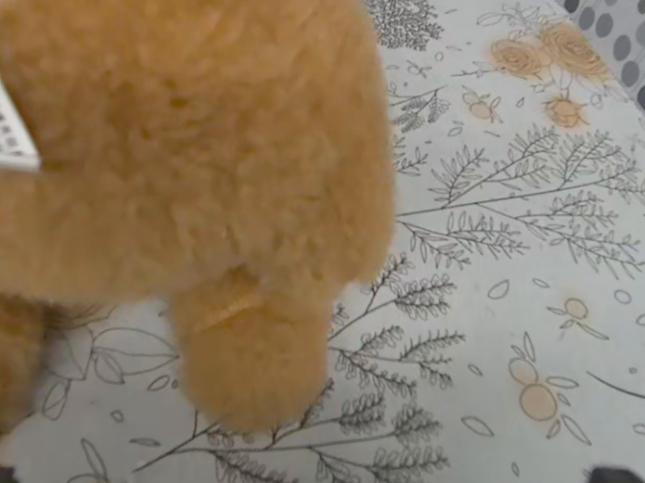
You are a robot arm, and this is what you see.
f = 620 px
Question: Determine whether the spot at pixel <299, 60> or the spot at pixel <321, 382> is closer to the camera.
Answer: the spot at pixel <299, 60>

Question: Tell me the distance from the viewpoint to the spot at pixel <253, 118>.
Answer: approx. 4.1 inches

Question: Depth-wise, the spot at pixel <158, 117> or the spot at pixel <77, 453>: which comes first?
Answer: the spot at pixel <158, 117>

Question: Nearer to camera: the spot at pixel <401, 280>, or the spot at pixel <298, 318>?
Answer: the spot at pixel <298, 318>

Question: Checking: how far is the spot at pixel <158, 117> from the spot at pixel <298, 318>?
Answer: approx. 3.3 inches

